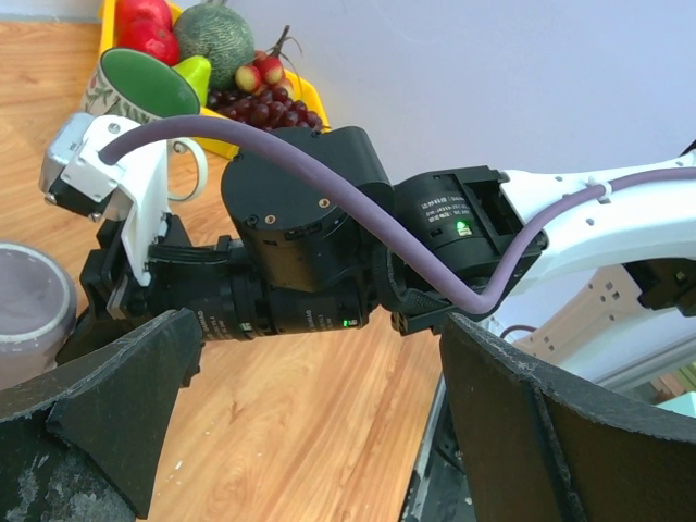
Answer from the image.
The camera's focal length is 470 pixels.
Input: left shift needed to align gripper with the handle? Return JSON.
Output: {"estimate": true}
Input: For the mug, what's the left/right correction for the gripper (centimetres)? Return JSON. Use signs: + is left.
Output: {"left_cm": 17.2}
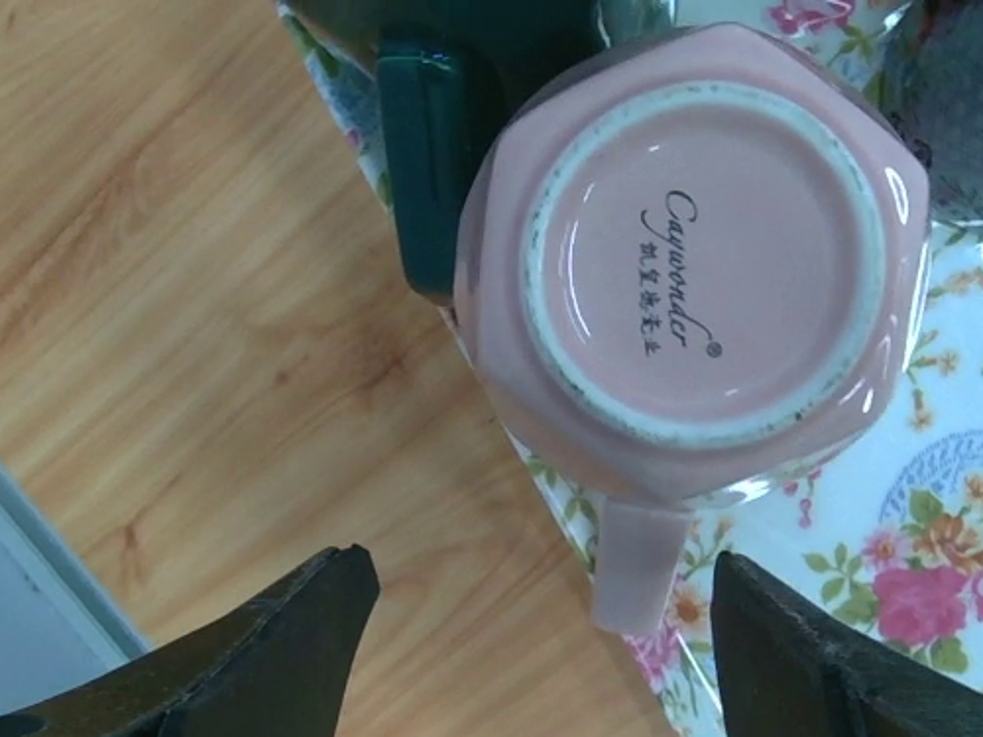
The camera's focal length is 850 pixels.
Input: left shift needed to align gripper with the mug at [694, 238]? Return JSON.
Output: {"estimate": false}
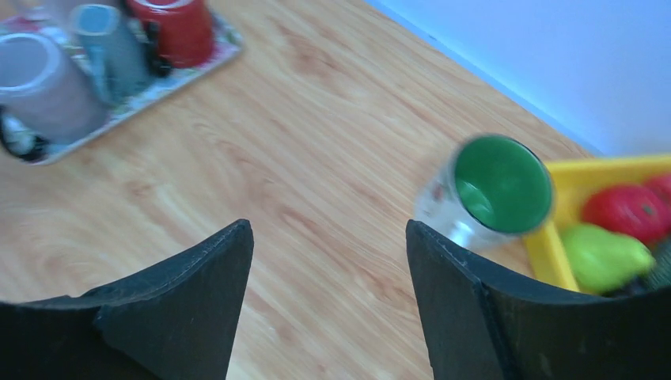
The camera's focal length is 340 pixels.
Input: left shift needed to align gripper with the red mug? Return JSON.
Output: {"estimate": true}
